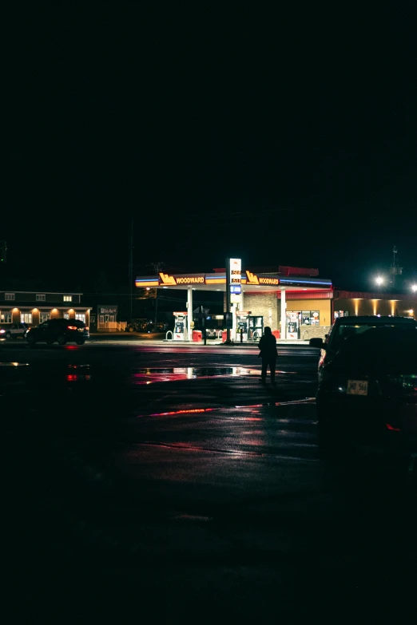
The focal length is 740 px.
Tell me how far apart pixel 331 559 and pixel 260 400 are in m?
11.7

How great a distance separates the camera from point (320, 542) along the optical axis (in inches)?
229

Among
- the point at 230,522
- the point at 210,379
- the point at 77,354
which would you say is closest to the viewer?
the point at 230,522

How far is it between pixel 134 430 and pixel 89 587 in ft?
24.2

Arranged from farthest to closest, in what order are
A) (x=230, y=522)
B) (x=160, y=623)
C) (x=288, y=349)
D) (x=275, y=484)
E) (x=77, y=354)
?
(x=288, y=349) > (x=77, y=354) > (x=275, y=484) > (x=230, y=522) > (x=160, y=623)

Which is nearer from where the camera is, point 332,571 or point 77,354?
point 332,571

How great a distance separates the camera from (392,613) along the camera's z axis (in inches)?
174

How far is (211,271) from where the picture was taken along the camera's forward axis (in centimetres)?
5741

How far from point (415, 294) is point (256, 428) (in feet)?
207

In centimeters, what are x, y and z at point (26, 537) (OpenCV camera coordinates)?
(-147, 182, 600)

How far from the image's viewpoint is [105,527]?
6277 mm

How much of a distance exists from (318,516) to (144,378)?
16884mm

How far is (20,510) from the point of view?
22.5 feet

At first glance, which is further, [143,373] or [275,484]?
[143,373]

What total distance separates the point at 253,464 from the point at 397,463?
188 centimetres

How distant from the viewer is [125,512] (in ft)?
22.2

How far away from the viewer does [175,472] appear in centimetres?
869

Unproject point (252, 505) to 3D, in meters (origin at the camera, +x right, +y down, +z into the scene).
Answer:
(0.42, 1.85, 7.08)

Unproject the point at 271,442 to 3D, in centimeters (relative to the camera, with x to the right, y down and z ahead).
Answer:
(93, 194, 1102)

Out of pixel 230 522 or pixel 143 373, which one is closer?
pixel 230 522

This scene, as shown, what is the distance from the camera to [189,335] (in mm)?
59719

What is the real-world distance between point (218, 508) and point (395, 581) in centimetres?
234

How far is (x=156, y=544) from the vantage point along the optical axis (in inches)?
227
